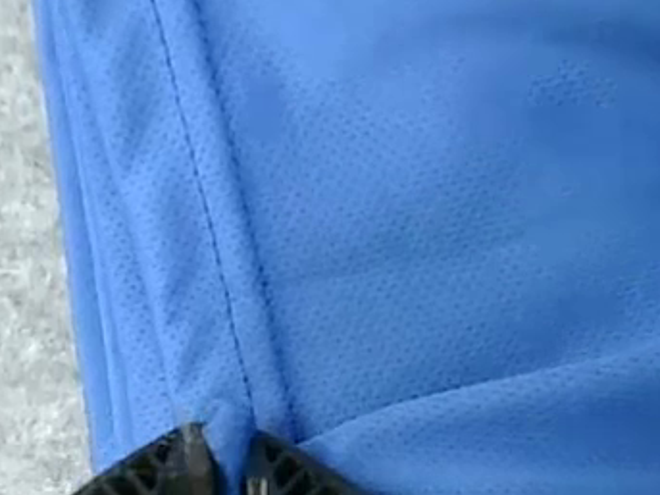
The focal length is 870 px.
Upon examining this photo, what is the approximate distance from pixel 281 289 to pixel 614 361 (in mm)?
50

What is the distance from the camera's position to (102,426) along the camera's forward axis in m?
0.134

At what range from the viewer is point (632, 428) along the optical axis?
133mm

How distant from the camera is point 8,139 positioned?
138mm

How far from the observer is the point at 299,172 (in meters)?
0.130

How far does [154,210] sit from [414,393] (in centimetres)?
4.8

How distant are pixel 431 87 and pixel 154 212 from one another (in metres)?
0.044

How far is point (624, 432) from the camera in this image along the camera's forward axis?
133mm

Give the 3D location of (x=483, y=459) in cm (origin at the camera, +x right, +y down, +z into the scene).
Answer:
(2.3, 3.2, 13.1)

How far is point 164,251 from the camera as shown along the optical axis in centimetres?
12.8

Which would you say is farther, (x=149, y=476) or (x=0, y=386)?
(x=0, y=386)

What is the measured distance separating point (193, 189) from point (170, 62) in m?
0.018

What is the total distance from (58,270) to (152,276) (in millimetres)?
21

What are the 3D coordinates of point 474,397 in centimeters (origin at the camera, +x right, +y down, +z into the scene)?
(2.1, 2.2, 13.1)

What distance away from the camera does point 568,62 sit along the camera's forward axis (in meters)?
0.130

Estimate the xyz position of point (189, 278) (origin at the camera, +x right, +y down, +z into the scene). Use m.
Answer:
(-0.021, 0.005, 0.129)

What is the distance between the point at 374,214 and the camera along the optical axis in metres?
0.131

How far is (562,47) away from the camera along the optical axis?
0.130 meters

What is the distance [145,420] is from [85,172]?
0.038 m
